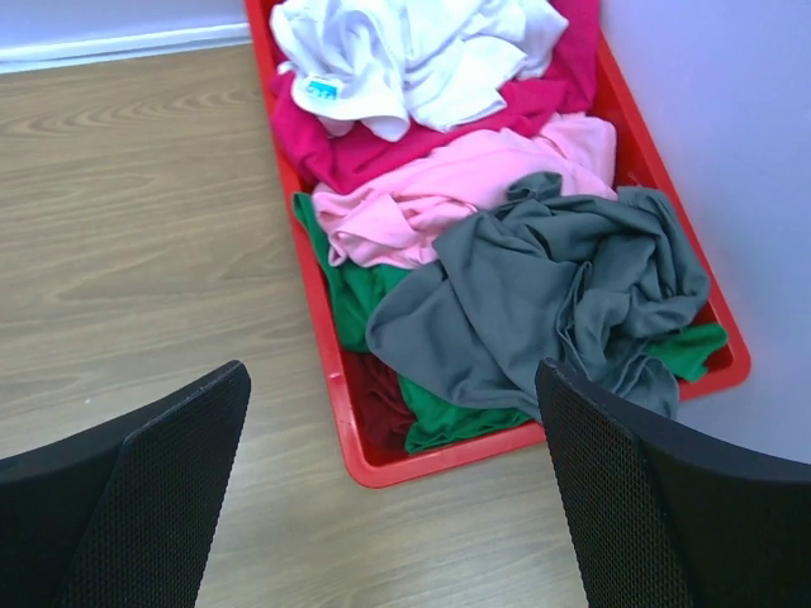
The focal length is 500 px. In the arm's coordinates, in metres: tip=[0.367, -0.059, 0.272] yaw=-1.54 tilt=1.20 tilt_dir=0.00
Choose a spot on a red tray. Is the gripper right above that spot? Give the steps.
Red tray: pixel (375, 468)
Going straight down, the gripper lands at: (383, 433)
Offset right in the image ≈ -0.005 m
Offset up in the image ≈ -0.024 m
Image right, in the arm's axes = (cos(yaw), sin(yaw)) = (cos(-1.54), sin(-1.54)) = (0.031, -1.000)
Image up, in the arm's axes = (-sin(yaw), cos(yaw)) = (1.000, 0.031)
Move = offset right * image right + offset up * image up = -0.005 * (0.031, -1.000) + (-0.024) * (1.000, 0.031) = (-0.024, 0.004) m
Goal = tip + move = (0.367, -0.059) + (-0.024, 0.004) = (0.343, -0.055) m
Length of the move = sqrt((-0.024)^2 + 0.004^2) = 0.024 m
Lined up (within 0.02 m)? 0.024 >= 0.02, so no
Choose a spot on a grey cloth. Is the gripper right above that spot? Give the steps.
Grey cloth: pixel (570, 279)
Going straight down, the gripper lands at: (383, 433)
Offset right in the image ≈ 0.122 m
Offset up in the image ≈ 0.091 m
Image right, in the arm's axes = (cos(yaw), sin(yaw)) = (cos(-1.54), sin(-1.54)) = (0.031, -1.000)
Image up, in the arm's axes = (-sin(yaw), cos(yaw)) = (1.000, 0.031)
Move = offset right * image right + offset up * image up = 0.122 * (0.031, -1.000) + 0.091 * (1.000, 0.031) = (0.095, -0.119) m
Goal = tip + move = (0.367, -0.059) + (0.095, -0.119) = (0.462, -0.178) m
Length of the move = sqrt(0.095^2 + (-0.119)^2) = 0.152 m
Lined up (within 0.02 m)? 0.152 >= 0.02, so no
